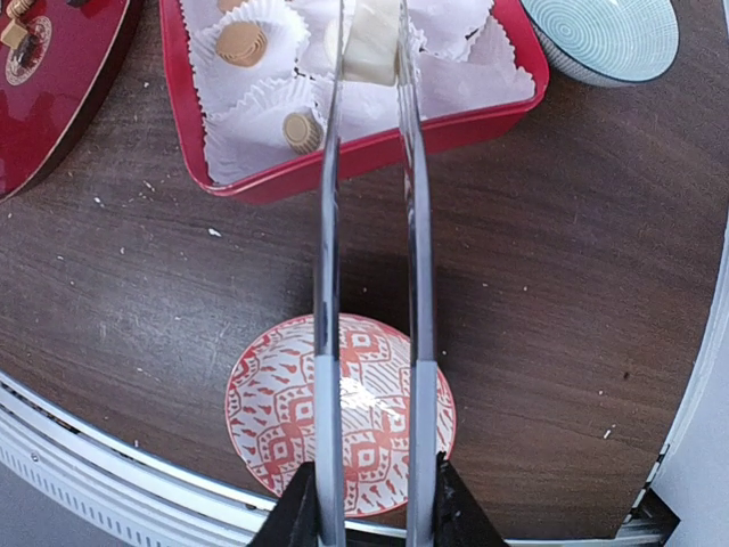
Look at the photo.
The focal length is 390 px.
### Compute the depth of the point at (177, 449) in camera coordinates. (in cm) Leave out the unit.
24.7

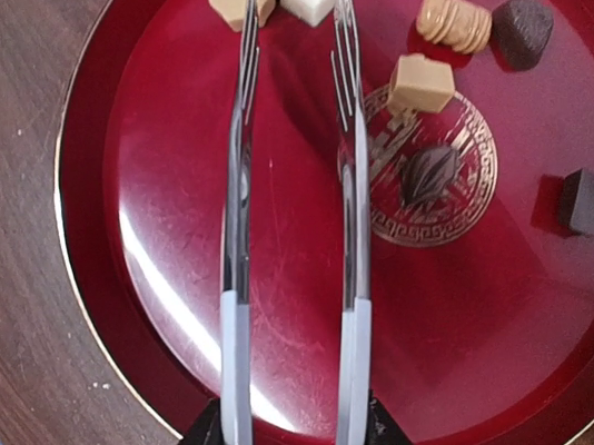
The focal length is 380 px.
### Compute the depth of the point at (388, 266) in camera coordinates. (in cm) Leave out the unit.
15.1

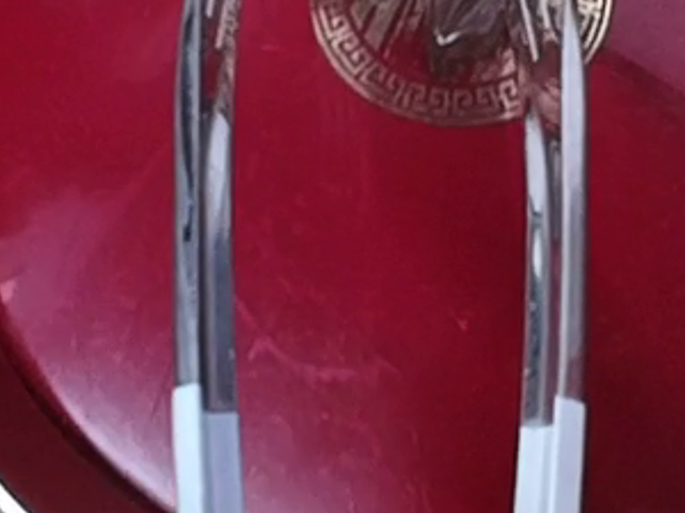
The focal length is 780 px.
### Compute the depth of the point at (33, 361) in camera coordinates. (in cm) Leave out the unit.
17.4

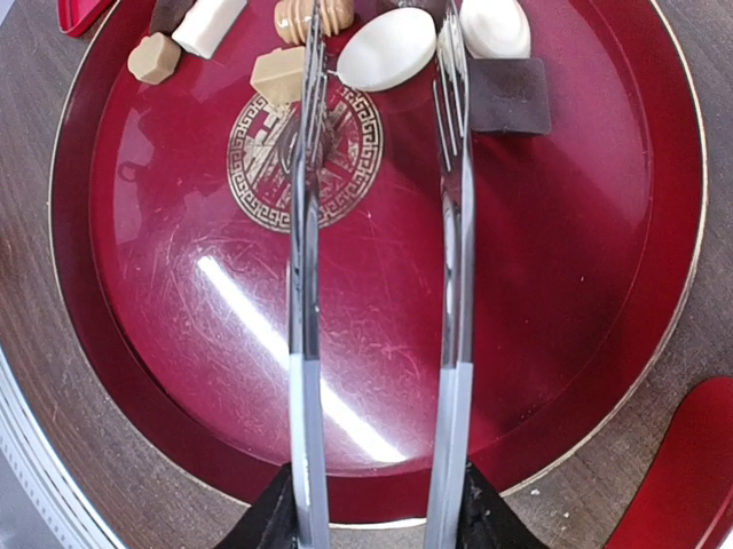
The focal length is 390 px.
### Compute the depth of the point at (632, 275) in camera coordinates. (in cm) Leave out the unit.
12.1

